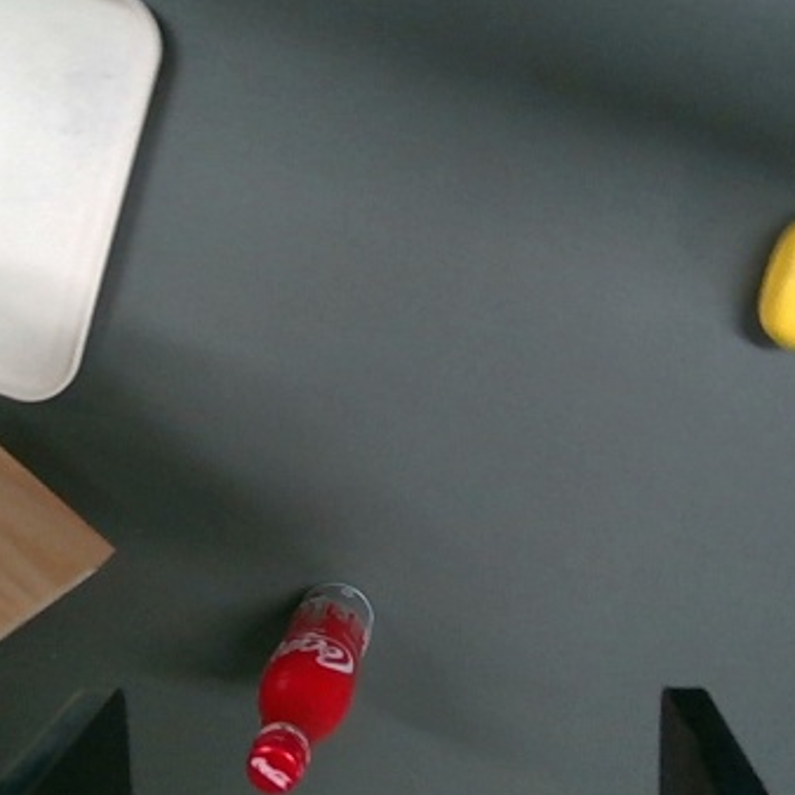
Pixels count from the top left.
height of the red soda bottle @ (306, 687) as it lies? about 0.189 m
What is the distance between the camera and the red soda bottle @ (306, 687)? about 0.496 m
